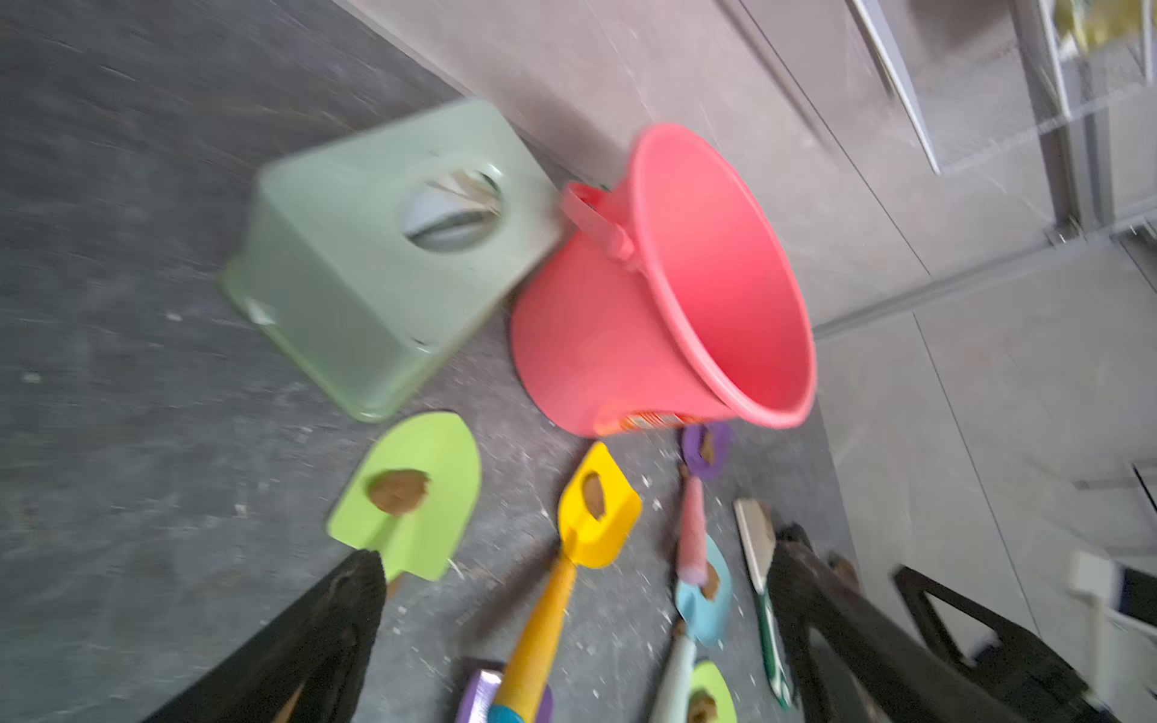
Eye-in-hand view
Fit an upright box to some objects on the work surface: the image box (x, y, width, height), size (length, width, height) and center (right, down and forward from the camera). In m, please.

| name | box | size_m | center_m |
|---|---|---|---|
| green plastic box | [222, 99, 341, 323] | [0.172, 0.111, 0.100] | [-0.103, -0.067, 0.267] |

